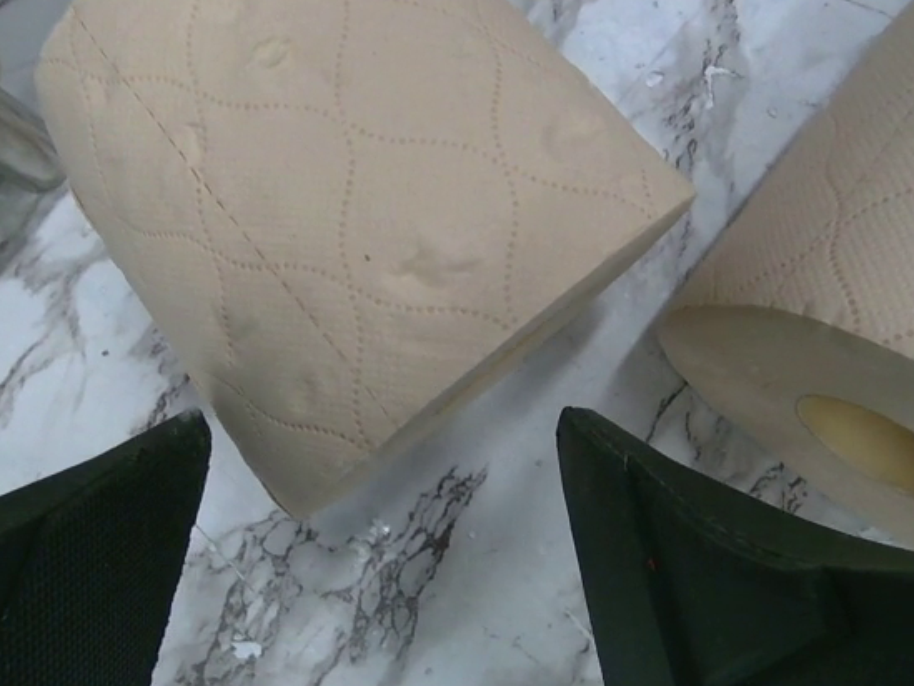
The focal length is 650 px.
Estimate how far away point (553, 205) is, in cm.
10.9
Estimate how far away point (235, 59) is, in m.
0.122
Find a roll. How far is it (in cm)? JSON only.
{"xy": [348, 177], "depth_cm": 11.4}
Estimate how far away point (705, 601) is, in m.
0.077
